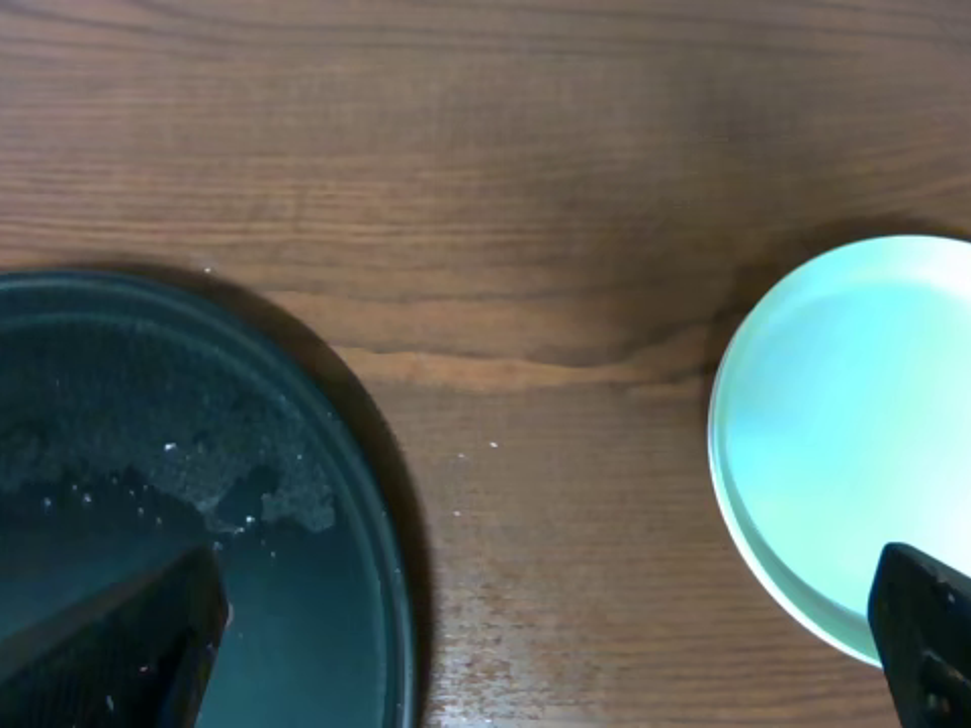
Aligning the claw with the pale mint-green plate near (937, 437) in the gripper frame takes 18.4 centimetres to the right and 8.6 centimetres down.
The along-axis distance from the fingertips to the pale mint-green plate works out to 18.8 centimetres.
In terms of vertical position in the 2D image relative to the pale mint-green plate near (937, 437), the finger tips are further down.
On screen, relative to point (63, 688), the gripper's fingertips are higher.
